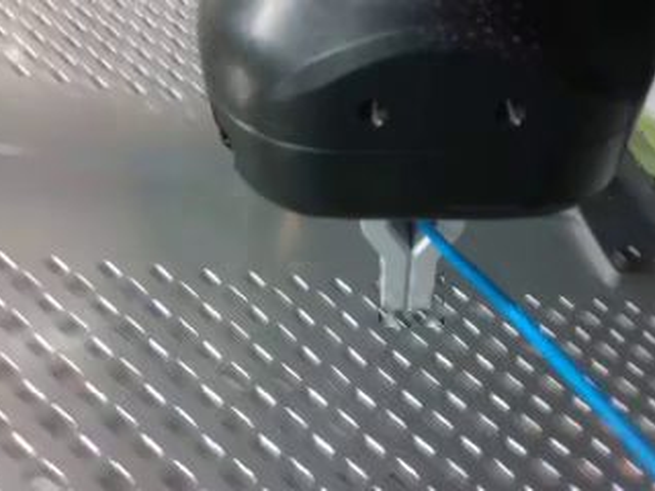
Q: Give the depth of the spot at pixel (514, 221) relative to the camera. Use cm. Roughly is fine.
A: The camera sees the spot at pixel (514, 221) at a depth of 36 cm.
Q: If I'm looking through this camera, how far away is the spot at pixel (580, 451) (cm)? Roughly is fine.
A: Relative to the camera, the spot at pixel (580, 451) sits at a depth of 25 cm.
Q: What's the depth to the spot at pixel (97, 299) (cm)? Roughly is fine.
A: Relative to the camera, the spot at pixel (97, 299) sits at a depth of 26 cm.
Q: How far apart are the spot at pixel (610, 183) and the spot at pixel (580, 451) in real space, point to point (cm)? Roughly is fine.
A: The vector from the spot at pixel (610, 183) to the spot at pixel (580, 451) has a length of 22 cm.
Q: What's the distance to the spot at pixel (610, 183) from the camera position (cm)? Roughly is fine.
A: In this image, the depth of the spot at pixel (610, 183) is roughly 41 cm.
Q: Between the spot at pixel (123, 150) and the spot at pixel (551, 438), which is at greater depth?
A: Of the pair the spot at pixel (123, 150) and the spot at pixel (551, 438), the one farther out is the spot at pixel (123, 150).
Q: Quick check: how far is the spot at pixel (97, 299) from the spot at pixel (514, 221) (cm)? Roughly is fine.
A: The distance separating the spot at pixel (97, 299) and the spot at pixel (514, 221) is roughly 23 cm.
